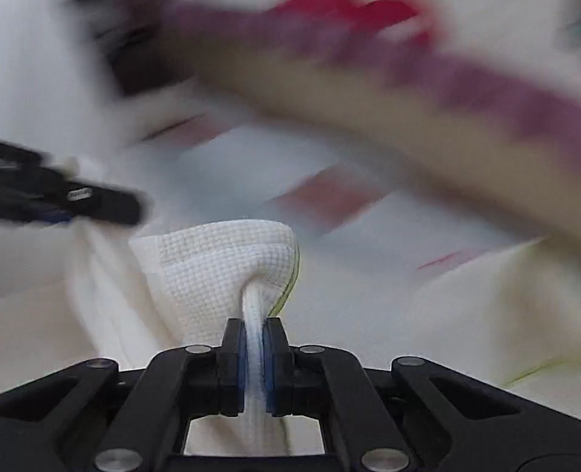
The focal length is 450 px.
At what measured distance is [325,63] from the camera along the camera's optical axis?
425mm

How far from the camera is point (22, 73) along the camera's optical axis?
1.056ft

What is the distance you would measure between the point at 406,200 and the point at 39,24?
1.198 feet

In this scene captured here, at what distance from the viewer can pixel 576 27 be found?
23.3 cm

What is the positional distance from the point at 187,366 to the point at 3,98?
349 mm

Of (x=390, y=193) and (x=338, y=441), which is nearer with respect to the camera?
(x=338, y=441)

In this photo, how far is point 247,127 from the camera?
0.49 m

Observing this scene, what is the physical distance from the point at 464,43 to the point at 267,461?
33.4cm

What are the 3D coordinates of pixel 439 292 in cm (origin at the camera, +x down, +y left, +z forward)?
(3.6, -9.6, 27.6)

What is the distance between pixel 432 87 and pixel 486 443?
0.34m

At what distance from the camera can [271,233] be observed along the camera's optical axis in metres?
0.16

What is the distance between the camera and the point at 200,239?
0.16 m

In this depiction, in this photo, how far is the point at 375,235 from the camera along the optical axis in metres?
0.35

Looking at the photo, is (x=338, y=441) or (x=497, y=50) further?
(x=497, y=50)

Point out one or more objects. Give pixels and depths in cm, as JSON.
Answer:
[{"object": "bunched white garment", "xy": [221, 269], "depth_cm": 15.1}]

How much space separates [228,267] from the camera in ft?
0.50

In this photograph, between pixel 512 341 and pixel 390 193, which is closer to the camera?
pixel 512 341

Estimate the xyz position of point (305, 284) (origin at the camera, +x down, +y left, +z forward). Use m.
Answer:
(0.032, -0.010, 0.301)
